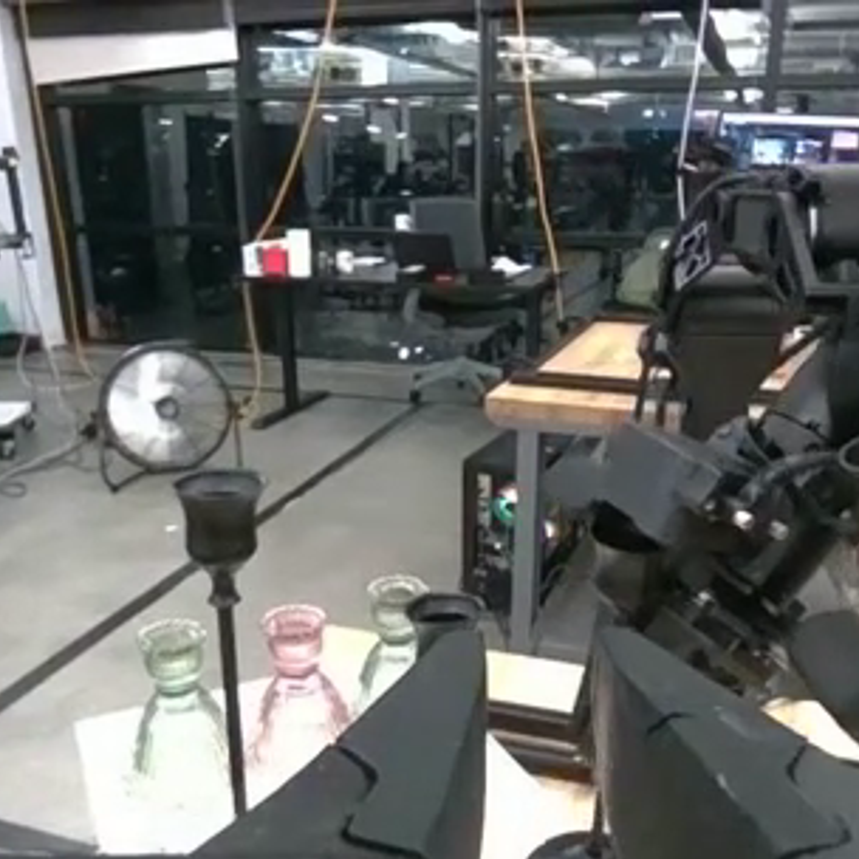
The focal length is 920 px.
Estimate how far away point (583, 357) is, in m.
2.372
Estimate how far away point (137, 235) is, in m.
5.074
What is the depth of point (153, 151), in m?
4.913
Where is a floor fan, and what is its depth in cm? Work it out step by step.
Position in the image: (142, 411)
Opposite edges: (97, 408), (230, 408)
Span in the image = 230 - 97 = 133 px
True span ~ 51.8 cm
Distance from the camera = focal length * true span / span in the image = 920 * 51.8 / 133 = 358.3 cm
